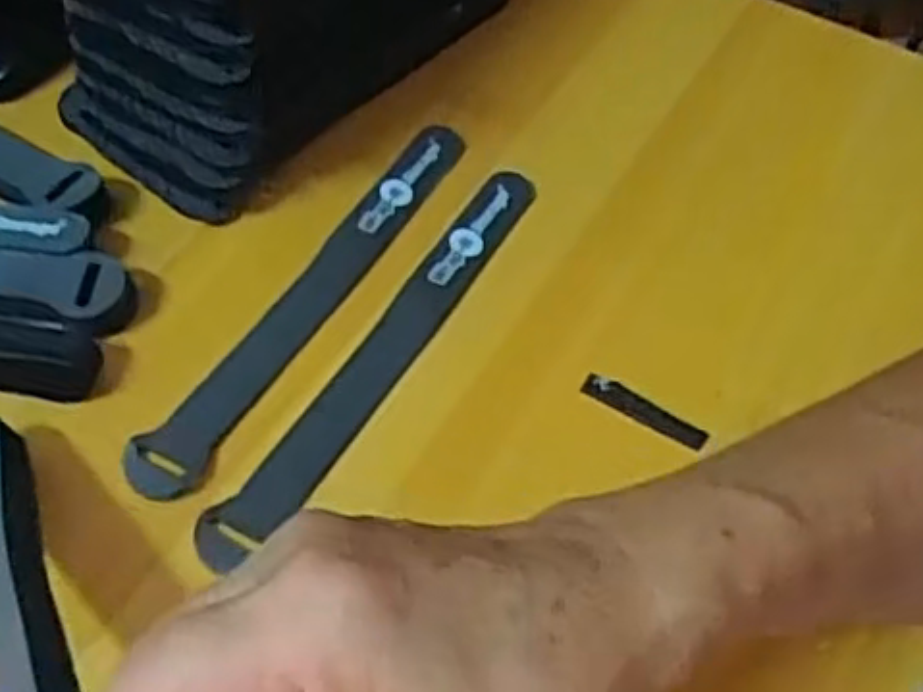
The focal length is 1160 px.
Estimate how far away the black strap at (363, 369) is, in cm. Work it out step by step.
Endpoints: (531, 181), (206, 567)
True size ≈ 17.6 cm
Size in the image = √((531 - 206)² + (567 - 181)²) = 505 px
Depth = focal length · true size / size in the image = 1160 · 17.6 / 505 = 40.4 cm
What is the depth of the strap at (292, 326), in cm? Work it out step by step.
Endpoints: (464, 144), (136, 494)
True size ≈ 17.4 cm
Size in the image = √((464 - 136)² + (494 - 144)²) = 480 px
Depth = focal length · true size / size in the image = 1160 · 17.4 / 480 = 42.0 cm
